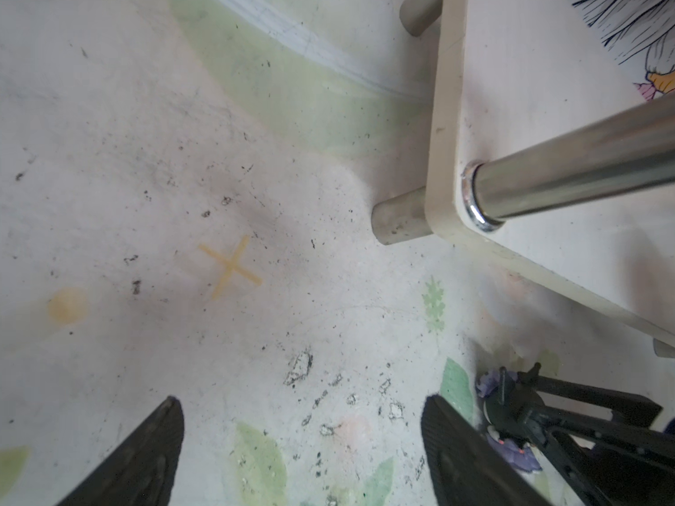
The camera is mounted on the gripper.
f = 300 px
Q: What is the depth value of the black pointed-ear figurine located at (500, 404) in m?
A: Its depth is about 0.214 metres.
Q: What is the depth value of the surface at (507, 233) in m?
A: Its depth is about 0.149 metres.
Q: What is the depth value of the surface at (517, 445) in m?
A: Its depth is about 0.214 metres.
Q: What is the depth value of the surface at (156, 80) in m?
A: Its depth is about 0.128 metres.
Q: What is the depth value of the surface at (223, 475) in m?
A: Its depth is about 0.128 metres.
Q: What is the depth value of the surface at (527, 477) in m?
A: Its depth is about 0.248 metres.
